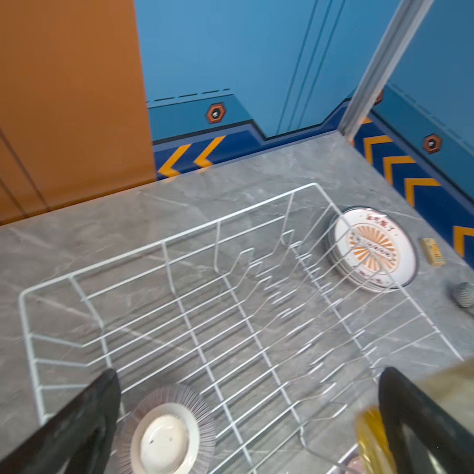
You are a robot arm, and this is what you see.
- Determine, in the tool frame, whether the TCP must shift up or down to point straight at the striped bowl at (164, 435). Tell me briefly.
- You'd move down.
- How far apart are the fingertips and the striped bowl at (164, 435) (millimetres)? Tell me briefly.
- The striped bowl is 254 mm away.
